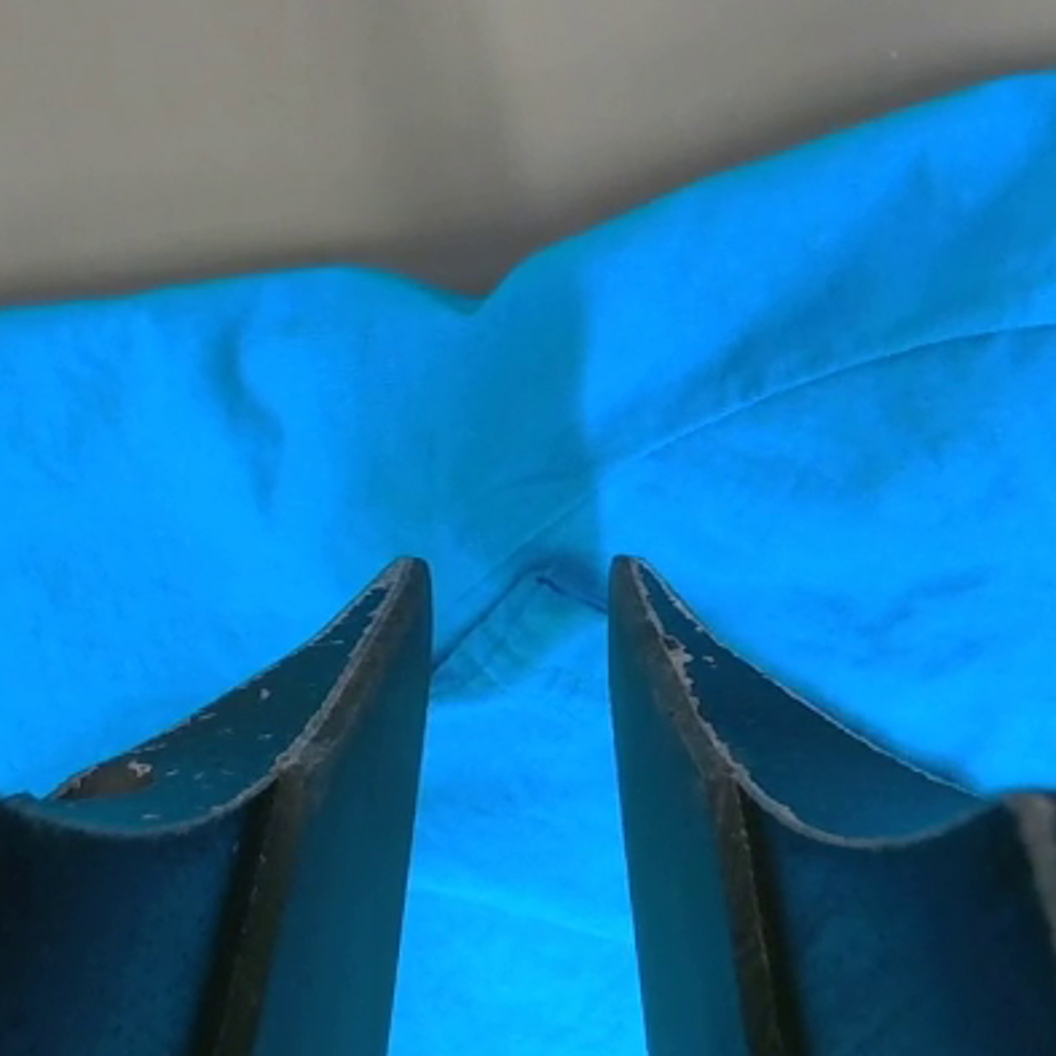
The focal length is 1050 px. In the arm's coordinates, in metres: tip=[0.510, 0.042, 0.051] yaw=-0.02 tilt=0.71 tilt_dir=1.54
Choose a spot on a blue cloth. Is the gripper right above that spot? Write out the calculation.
Blue cloth: pixel (993, 400)
Spot straight below the gripper: (517, 548)
Gap right in the picture ≈ 0.068 m
Gap up in the picture ≈ 0.025 m
Picture right, in the arm's axes = (cos(yaw), sin(yaw)) = (cos(-0.02), sin(-0.02)) = (1.000, -0.020)
Picture up, in the arm's axes = (-sin(yaw), cos(yaw)) = (0.020, 1.000)
Move = gap right × picture right + gap up × picture up = 0.068 × (1.000, -0.020) + 0.025 × (0.020, 1.000) = (0.069, 0.024) m
Goal = tip + move = (0.510, 0.042) + (0.069, 0.024) = (0.579, 0.066) m
Distance to move = √(0.069² + 0.024²) = 0.073 m
Lined up (within 0.02 m)? 0.073 ≥ 0.02, so no
